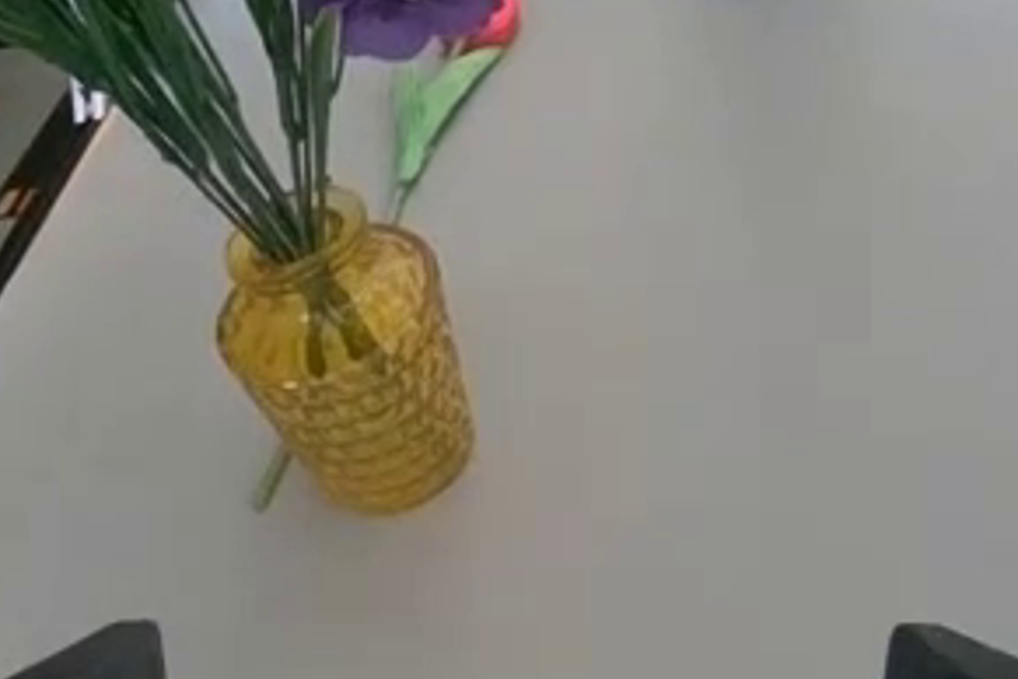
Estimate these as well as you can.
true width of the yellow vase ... 0.07 meters
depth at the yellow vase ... 0.34 meters
